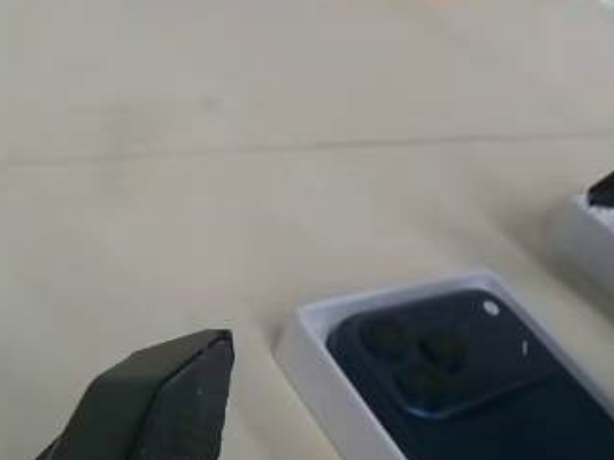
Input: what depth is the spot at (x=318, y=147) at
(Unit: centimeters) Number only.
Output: 32.6
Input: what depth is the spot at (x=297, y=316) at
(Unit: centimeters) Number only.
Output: 21.3
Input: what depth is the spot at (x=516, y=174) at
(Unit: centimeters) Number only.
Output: 36.5
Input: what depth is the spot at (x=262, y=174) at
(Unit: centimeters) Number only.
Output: 29.6
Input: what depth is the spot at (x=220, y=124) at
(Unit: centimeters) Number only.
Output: 31.6
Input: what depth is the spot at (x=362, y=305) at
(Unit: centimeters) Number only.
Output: 22.9
